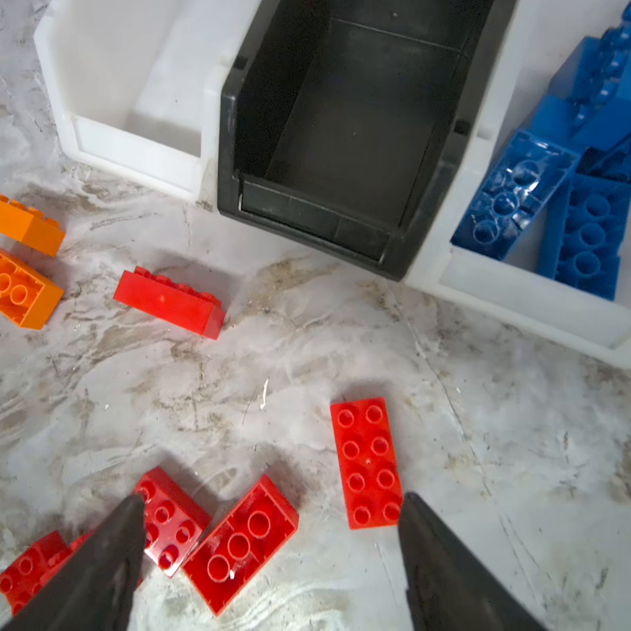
### For the quickest grab of the orange brick at (25, 296), should the gripper parked at the right or left edge of the picture be used?
left

### To close the gap between the orange brick at (25, 296) and the red lego at (256, 529) by moving only the orange brick at (25, 296), which way should the arm slide it in the image, left or right?
right

### From the camera's viewpoint, would 'go right of the blue lego at (590, 204)' be a good hint for finding the red lego at (256, 529)?
no

### After a pan to centre the blue lego at (590, 204) that stops halfway, on which side of centre does the blue lego at (590, 204) remain, left or right?
right

